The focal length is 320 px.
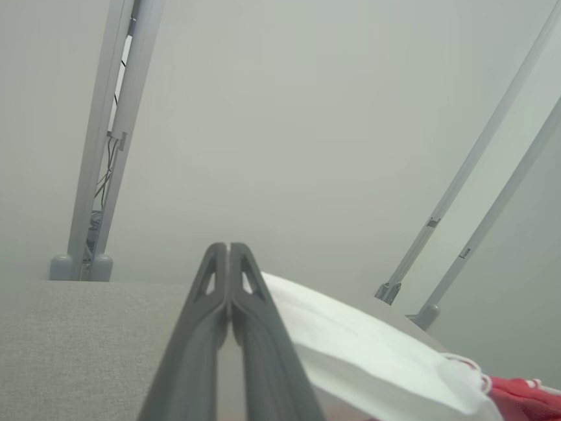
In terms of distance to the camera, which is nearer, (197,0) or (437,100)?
(197,0)

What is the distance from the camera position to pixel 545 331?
0.86m

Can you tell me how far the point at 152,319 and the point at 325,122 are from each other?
575 millimetres

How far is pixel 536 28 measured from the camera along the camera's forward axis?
95.4 cm

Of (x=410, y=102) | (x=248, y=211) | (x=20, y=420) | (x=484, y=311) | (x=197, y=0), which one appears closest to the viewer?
(x=20, y=420)

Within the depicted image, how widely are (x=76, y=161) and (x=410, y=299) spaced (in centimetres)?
110.3

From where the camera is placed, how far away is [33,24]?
0.40 m

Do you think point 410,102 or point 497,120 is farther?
point 497,120

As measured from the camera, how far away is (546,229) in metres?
0.91

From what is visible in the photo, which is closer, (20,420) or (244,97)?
(20,420)

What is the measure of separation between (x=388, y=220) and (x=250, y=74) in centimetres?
61.8

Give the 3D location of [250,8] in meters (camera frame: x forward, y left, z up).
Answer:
(0.564, 0.053, 0.351)

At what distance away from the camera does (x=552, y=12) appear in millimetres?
958

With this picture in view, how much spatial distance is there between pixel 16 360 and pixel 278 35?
62.7cm

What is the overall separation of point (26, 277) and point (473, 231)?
3.894ft

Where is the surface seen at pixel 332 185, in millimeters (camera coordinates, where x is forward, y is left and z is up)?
(834, -128, 63)

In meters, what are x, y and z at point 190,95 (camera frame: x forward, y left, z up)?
(0.571, 0.162, 0.209)

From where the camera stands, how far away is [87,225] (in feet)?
1.86

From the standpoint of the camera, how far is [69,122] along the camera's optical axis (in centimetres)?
47.7

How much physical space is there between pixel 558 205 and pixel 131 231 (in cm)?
105.7

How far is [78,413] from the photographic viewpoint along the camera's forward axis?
0.20 m

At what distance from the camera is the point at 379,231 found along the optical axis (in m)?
1.00

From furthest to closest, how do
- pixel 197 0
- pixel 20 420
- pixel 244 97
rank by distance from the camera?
pixel 244 97 > pixel 197 0 > pixel 20 420
